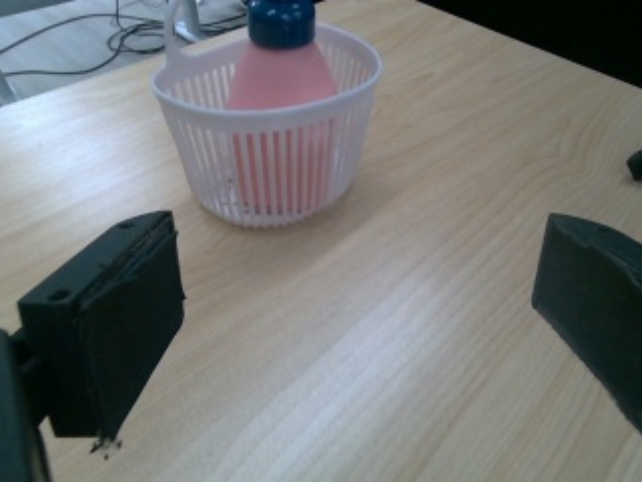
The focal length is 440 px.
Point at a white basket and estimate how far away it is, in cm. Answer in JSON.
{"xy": [269, 159], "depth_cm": 25.3}
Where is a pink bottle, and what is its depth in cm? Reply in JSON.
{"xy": [281, 75], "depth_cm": 24.0}
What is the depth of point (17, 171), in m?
0.333
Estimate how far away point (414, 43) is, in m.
0.509
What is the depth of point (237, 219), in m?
0.290
